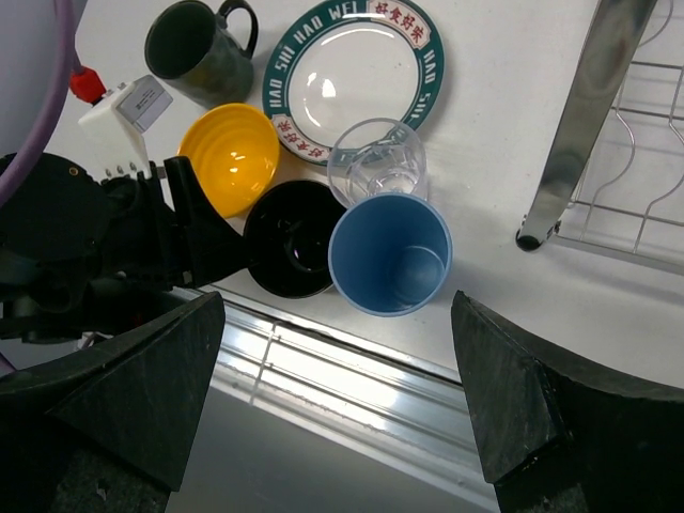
Taking x as the pixel column, increasing rightward, which object would argmin over x return: the light blue tumbler or the dark mug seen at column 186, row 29? Answer in JSON.
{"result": "the dark mug"}

Suppose the picture is spun 180°: on which side of the light blue tumbler does the dark mug land, right or left? Answer in JSON.
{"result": "right"}

If the picture loses rows of pixels from its top, does the light blue tumbler outlast the dark mug? Answer in JSON.
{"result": "yes"}

Zoomed in at the top of this image and scrolling down, which of the dark mug or the light blue tumbler comes into view first? Answer in JSON.
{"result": "the dark mug"}

